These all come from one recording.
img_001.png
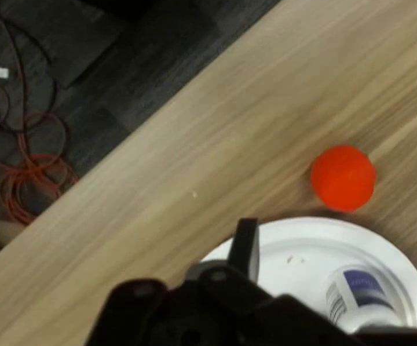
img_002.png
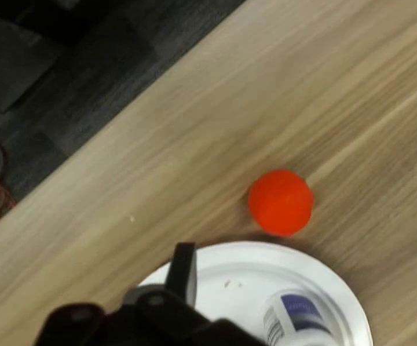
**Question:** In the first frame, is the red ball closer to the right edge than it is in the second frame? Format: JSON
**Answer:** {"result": "yes"}

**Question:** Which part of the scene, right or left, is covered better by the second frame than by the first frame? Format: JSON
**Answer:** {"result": "right"}

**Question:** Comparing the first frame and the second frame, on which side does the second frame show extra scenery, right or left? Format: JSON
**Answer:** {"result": "right"}

